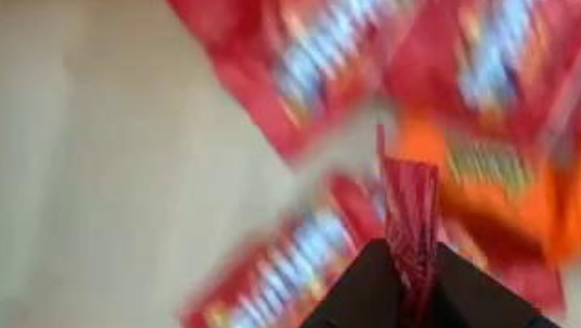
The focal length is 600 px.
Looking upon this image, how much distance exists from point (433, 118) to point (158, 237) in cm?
11.2

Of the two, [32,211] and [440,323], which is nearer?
[440,323]

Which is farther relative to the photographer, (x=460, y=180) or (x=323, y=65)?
(x=323, y=65)

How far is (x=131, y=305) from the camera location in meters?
0.230

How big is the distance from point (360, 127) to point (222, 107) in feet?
0.177

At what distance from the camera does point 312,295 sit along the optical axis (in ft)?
0.664

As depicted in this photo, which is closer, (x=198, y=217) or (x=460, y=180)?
(x=460, y=180)

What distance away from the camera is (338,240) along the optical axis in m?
0.205

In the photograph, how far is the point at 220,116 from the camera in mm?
236

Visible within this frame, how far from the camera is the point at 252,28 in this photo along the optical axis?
0.754 feet

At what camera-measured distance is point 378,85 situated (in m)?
0.218

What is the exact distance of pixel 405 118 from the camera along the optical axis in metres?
0.210

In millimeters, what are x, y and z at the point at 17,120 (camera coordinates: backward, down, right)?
(-247, -17, -106)

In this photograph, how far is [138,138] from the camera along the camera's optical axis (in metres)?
0.239

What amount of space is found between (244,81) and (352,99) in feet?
0.139

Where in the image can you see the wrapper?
[411, 206]

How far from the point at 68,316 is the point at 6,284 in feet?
0.089

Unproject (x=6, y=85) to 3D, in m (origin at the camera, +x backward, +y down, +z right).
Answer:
(-0.249, -0.031, -0.112)
